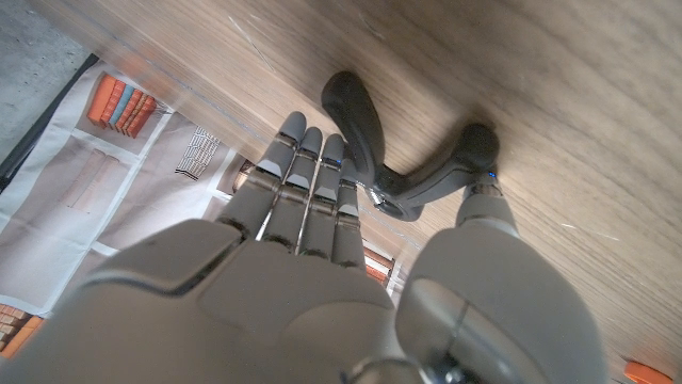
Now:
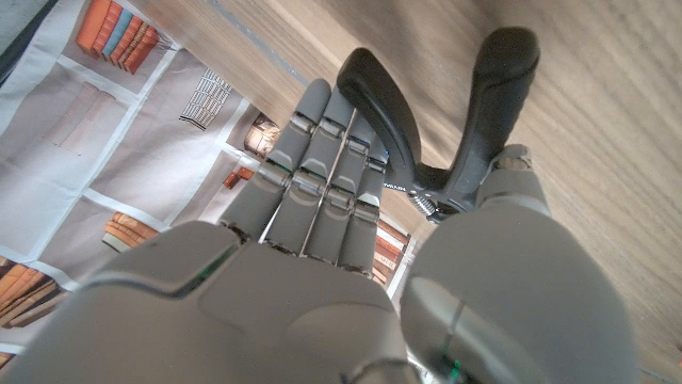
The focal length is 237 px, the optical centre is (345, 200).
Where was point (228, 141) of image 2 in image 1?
[218, 187]
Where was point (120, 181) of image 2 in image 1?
[124, 233]
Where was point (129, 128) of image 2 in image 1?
[131, 185]
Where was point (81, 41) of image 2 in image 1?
[91, 115]
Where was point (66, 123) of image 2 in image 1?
[78, 186]
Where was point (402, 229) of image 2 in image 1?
[385, 254]
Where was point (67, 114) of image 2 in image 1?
[79, 178]
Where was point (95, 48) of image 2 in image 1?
[103, 119]
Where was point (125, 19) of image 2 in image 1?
[127, 93]
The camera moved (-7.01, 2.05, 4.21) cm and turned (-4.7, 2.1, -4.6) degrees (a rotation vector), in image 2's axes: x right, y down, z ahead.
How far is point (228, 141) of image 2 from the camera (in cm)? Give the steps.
Match in image 1: (218, 187)
Lens distortion: small
Corrected for the turn = (218, 187) rotated by (4.7, -2.1, 4.6) degrees = (208, 156)
Disparity in x = 208 - 228 = -20 px
Pixels from centre = 208 - 345 = -137 px
Depth = (focal length * move right - pixels from centre * move ahead) / disparity = (237 * (-7.01) - (-137) * 4.21) / (-20) = (-1661.37 - (-576.77)) / (-20) = -1084.6 / (-20) = 54.2 cm
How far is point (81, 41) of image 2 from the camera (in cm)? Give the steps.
Match in image 1: (91, 115)
Lens distortion: small, but non-square pixels can throw off triangulation
Estimated depth ~ 49.7 cm
